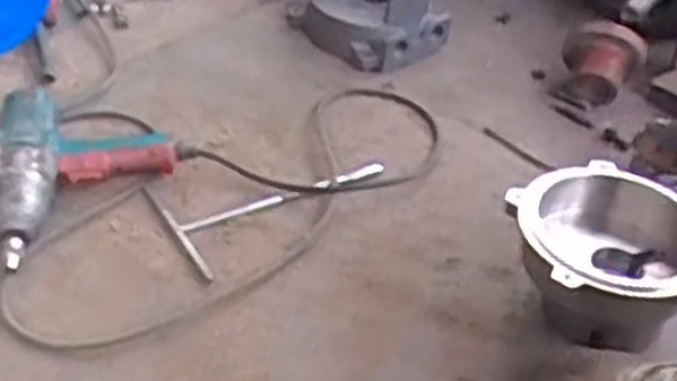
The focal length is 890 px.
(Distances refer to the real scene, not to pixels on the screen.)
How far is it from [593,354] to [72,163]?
60.8 centimetres

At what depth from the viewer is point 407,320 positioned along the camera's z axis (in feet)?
3.06

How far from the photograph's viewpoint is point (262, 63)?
4.265 feet

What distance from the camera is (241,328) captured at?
35.39 inches

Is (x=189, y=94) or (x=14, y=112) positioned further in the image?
(x=189, y=94)

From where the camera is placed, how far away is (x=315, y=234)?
1005mm

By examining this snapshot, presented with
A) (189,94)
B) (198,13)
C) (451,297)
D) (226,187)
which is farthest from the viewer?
(198,13)

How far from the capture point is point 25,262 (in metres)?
0.92

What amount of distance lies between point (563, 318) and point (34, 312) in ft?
1.77

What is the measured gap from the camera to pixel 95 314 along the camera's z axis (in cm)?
91.4

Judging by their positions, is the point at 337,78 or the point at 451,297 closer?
the point at 451,297

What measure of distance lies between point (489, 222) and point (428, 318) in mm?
177

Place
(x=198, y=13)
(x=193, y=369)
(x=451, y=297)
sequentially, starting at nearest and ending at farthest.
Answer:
(x=193, y=369)
(x=451, y=297)
(x=198, y=13)

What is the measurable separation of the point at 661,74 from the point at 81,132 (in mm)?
860

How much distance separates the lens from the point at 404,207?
107.8 centimetres

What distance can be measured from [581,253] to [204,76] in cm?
61.1

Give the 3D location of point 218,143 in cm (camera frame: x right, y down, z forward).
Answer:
(-15.3, -6.1, 113.5)

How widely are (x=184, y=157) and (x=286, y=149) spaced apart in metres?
0.15

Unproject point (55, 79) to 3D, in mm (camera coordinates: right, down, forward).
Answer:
(-387, -152, 1215)

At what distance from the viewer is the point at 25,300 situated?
0.90 m

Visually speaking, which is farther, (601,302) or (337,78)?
(337,78)

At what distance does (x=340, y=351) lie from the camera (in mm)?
889

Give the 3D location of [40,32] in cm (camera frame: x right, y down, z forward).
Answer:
(-44.3, -23.5, 131.6)
